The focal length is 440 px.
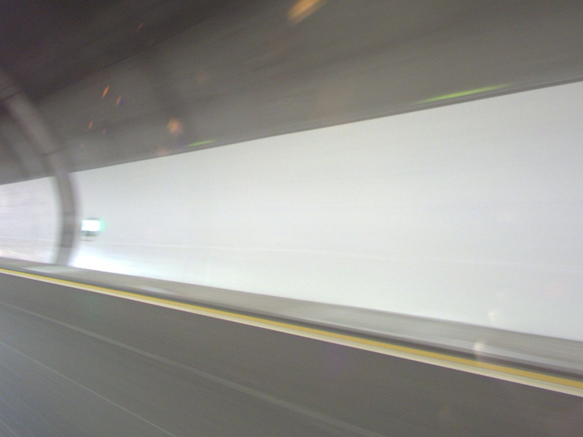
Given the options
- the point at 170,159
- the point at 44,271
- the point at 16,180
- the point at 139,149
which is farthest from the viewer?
the point at 16,180

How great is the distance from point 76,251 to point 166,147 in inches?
234

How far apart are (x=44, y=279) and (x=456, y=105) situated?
1070cm

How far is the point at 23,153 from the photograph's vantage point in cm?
1543

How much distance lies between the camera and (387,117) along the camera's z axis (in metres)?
6.74

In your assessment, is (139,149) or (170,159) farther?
(139,149)

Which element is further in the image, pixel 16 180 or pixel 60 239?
pixel 16 180

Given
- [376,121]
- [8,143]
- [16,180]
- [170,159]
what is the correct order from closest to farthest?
[376,121] → [170,159] → [8,143] → [16,180]

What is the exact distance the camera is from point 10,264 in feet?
49.6

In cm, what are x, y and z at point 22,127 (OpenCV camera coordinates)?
(-887, -290, 1414)

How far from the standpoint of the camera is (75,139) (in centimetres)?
1277

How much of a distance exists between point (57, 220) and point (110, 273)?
4.56 m

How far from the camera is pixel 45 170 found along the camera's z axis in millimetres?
14975

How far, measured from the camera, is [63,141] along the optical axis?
13.3 meters

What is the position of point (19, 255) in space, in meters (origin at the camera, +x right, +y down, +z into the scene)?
(-10.77, 1.42, 17.02)

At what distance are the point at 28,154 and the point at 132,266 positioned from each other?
7.04 metres

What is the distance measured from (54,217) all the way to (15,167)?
3096mm

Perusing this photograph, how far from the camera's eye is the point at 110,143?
38.9ft

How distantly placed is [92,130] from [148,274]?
4.28m

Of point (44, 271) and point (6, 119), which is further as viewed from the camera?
point (6, 119)

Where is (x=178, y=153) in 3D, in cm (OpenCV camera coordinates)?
(-268, -150, 1024)

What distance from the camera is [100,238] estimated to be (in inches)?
516

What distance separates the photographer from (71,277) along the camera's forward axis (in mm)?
11390
